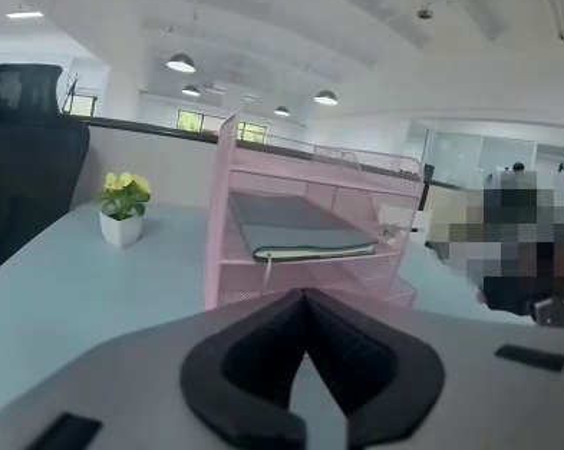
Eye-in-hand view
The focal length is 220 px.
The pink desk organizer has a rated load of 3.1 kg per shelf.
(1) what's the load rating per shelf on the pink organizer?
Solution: 3.1 kg per shelf
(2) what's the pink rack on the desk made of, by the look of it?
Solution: painted metal mesh
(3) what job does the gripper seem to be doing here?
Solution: It seems to be picking up or placing a notebook on the desk organizer.
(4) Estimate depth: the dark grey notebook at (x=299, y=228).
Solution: 0.8 feet.
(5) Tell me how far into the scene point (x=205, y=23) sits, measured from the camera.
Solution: 9.3 feet.
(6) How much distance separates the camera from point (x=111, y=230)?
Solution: 1.3 feet.
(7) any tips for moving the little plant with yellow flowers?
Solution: Grip it by the white pot and keep it upright so the flowers and leaves don't get crushed.
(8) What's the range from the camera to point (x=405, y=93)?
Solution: 10.3 feet.
